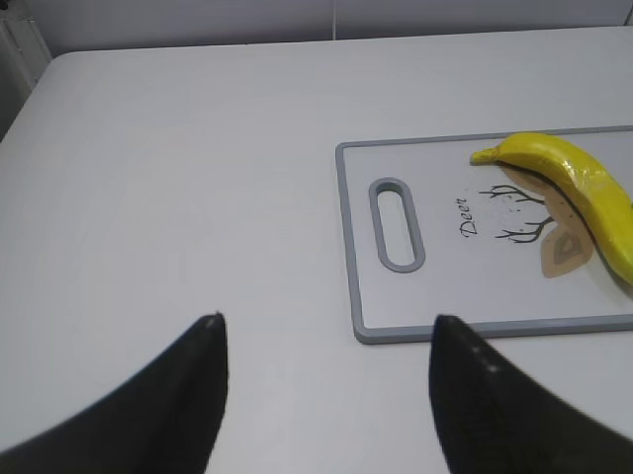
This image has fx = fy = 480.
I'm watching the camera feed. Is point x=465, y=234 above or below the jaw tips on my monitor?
above
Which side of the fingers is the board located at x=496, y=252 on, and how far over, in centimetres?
right 14.8 cm
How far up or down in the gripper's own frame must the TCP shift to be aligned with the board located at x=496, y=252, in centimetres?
down 9.7 cm
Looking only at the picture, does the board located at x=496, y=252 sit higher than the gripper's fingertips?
yes
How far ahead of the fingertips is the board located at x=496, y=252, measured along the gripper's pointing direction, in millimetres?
283 mm
